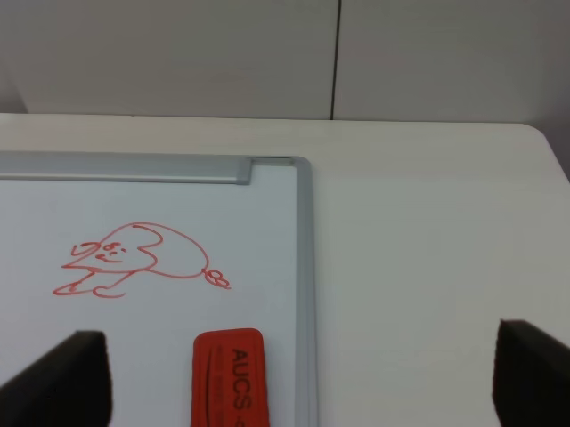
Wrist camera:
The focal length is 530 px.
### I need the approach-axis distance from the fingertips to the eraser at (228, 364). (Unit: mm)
I'd say 242 mm.

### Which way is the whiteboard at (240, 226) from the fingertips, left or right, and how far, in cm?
It's 4.7 cm to the left.

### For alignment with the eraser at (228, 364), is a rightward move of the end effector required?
No

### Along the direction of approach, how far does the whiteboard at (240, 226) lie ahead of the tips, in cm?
Roughly 40.7 cm ahead of the tips.

